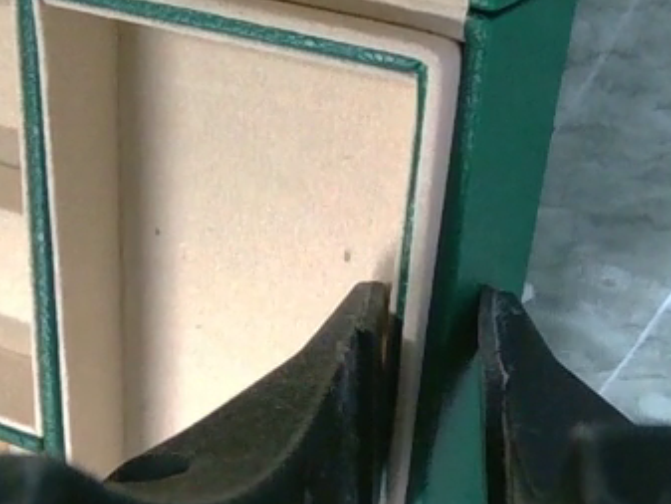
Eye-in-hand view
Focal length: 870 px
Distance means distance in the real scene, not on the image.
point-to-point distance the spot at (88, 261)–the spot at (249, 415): 3 in
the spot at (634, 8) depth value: 6 in
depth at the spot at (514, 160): 6 in
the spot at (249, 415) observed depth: 4 in
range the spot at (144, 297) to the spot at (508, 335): 3 in
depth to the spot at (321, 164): 6 in
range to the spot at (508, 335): 4 in
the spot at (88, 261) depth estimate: 6 in
